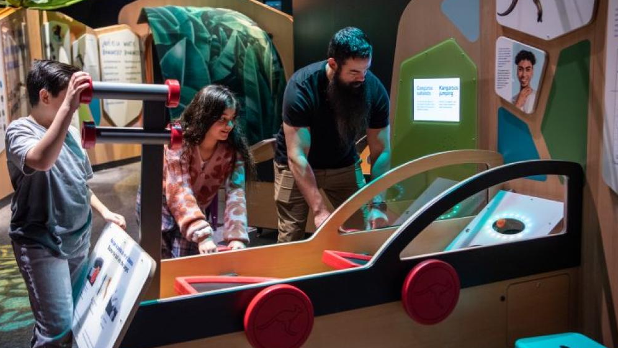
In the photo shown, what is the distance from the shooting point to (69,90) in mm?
1321

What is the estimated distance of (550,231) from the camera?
240 centimetres

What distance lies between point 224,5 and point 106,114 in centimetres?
389

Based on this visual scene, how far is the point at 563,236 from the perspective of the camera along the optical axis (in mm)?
2286

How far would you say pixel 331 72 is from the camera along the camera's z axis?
111 inches

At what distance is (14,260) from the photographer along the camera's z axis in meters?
4.46

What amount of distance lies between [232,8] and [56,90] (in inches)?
161

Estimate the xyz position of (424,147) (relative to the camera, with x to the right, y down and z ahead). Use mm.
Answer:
(675, -156, 3595)

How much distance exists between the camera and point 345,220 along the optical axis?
2.52 m

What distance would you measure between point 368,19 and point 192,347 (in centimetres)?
307

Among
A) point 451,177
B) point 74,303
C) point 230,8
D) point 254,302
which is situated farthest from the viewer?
point 230,8

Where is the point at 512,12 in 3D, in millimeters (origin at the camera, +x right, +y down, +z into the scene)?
(886, -701, 2666)

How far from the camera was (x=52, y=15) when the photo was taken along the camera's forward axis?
7481mm

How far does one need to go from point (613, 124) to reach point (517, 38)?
0.69 m

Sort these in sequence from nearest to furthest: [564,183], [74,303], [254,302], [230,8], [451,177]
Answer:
1. [254,302]
2. [74,303]
3. [564,183]
4. [451,177]
5. [230,8]

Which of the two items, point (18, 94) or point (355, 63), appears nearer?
point (355, 63)

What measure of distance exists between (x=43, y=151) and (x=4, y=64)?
5491mm

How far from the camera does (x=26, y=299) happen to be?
368 centimetres

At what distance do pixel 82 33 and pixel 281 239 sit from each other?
20.9 ft

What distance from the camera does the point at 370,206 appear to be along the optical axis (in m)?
2.75

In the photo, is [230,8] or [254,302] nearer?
[254,302]

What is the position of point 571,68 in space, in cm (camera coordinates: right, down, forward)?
(101, -41, 237)

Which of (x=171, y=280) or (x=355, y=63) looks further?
(x=355, y=63)
